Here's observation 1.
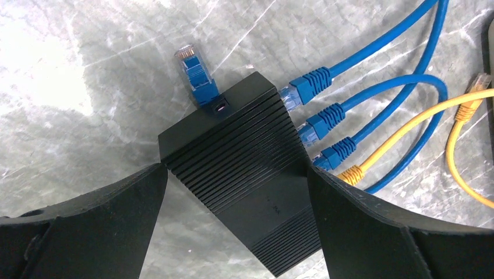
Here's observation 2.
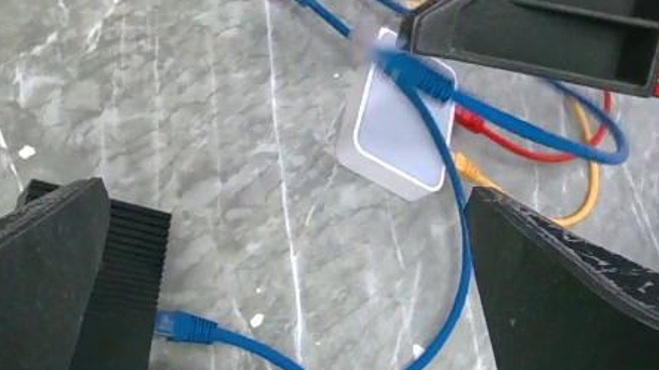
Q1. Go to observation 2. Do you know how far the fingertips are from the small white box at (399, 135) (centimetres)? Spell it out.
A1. Twenty-six centimetres.

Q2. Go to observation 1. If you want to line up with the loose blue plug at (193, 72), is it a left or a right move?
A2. Left.

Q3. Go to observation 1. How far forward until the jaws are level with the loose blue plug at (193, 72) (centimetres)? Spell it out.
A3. Three centimetres.

